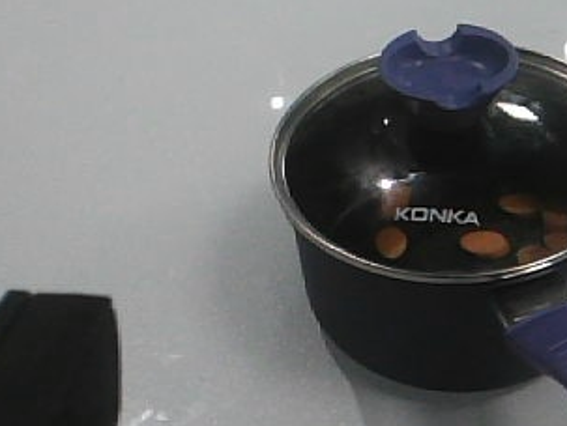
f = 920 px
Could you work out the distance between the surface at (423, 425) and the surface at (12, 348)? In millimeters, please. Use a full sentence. Between the surface at (423, 425) and the surface at (12, 348), the distance is 346 millimetres.
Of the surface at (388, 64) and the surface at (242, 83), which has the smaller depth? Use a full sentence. Of the surface at (388, 64) and the surface at (242, 83), nearest the camera position is the surface at (388, 64).
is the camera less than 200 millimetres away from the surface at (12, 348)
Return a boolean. true
